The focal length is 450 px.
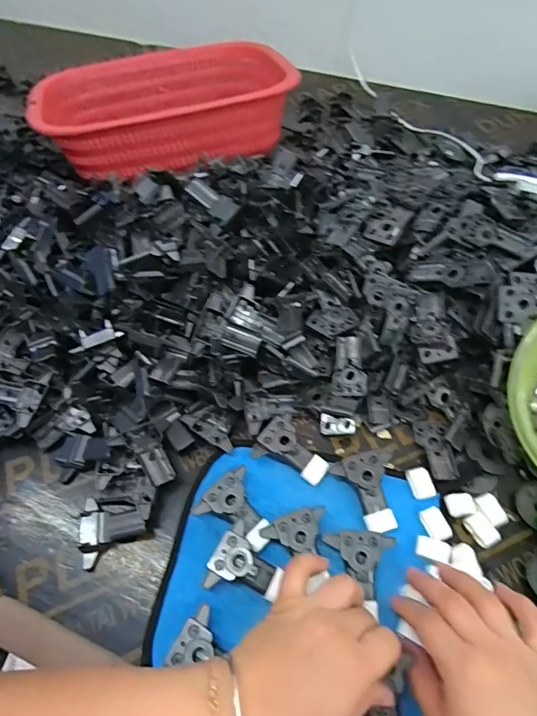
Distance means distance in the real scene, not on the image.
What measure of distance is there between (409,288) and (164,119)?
13.91 inches

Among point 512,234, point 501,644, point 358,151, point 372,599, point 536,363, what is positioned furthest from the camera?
point 358,151

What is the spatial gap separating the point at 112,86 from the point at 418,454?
2.235 ft

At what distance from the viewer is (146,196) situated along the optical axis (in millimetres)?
468

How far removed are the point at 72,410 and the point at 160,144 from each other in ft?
1.148

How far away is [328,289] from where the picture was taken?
47.7cm

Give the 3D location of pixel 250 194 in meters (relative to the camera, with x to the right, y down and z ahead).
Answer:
(-0.018, -0.165, 0.454)

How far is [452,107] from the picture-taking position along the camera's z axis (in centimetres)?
75.4

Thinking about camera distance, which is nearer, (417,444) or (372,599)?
(372,599)

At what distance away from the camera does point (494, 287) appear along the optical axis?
41.9 centimetres

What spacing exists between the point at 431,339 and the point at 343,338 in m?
0.085

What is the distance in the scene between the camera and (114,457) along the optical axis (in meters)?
0.415

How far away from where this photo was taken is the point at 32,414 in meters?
0.429

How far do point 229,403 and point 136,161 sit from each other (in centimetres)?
36.0

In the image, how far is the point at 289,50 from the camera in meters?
1.466

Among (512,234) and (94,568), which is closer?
(94,568)

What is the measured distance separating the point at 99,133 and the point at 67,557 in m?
0.460

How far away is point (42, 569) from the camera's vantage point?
382mm

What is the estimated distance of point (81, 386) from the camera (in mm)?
427

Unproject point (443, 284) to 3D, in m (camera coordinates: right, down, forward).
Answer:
(0.173, -0.073, 0.444)

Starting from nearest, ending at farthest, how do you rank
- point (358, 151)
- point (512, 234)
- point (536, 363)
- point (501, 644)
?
point (501, 644)
point (536, 363)
point (512, 234)
point (358, 151)

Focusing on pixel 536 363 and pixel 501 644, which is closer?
pixel 501 644

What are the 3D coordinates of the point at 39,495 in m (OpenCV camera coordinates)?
(-0.212, 0.127, 0.415)
